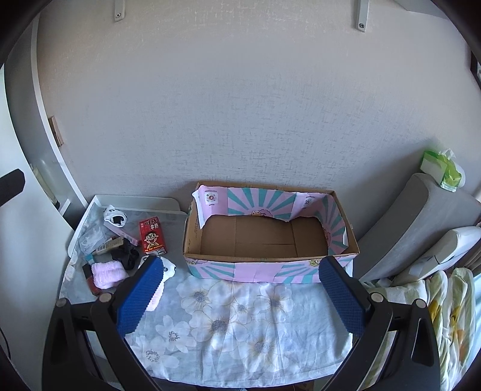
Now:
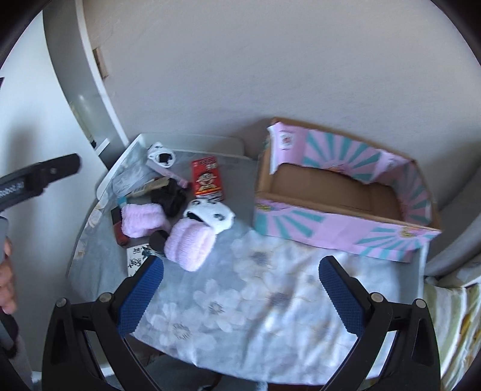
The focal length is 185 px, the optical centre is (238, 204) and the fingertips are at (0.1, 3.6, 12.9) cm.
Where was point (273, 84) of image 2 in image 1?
[194, 154]
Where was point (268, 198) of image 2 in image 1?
[191, 257]
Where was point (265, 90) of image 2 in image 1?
[188, 159]
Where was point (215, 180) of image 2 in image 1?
[158, 238]
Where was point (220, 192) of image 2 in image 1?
[163, 248]
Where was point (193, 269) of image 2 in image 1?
[152, 309]
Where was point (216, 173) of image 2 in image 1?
[158, 232]
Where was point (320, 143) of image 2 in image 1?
[239, 196]
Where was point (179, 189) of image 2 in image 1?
[132, 248]
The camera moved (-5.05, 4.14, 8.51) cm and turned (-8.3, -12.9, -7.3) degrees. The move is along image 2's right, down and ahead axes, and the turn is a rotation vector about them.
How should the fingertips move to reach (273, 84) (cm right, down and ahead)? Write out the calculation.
Match in image 1: (194, 154)
Lens distortion: too large to triangulate
Depth by eye ≈ 25.3 cm
Right of the camera ≈ 5.6 cm
Down from the camera ≈ -19.5 cm
From the fingertips = (right, down, depth) - fingertips = (5.6, -19.5, 25.3) - (0.1, 3.6, 12.9) = (5.5, -23.1, 12.4) cm
Would the fingertips close on that exact spot? no
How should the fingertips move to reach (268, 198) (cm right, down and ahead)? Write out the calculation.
Match in image 1: (191, 257)
Lens distortion: too large to triangulate
Depth by eye ≈ 20.0 cm
Right of the camera = (x - centre x) × depth / focal length = (268 - 238) × 20.0 / 185 = 3.2 cm
Down from the camera = (y - centre y) × depth / focal length = (198 - 204) × 20.0 / 185 = -0.6 cm
From the fingertips = (right, down, depth) - fingertips = (3.2, -0.6, 20.0) - (0.1, 3.6, 12.9) = (3.1, -4.2, 7.1) cm
Would the fingertips close on that exact spot? no
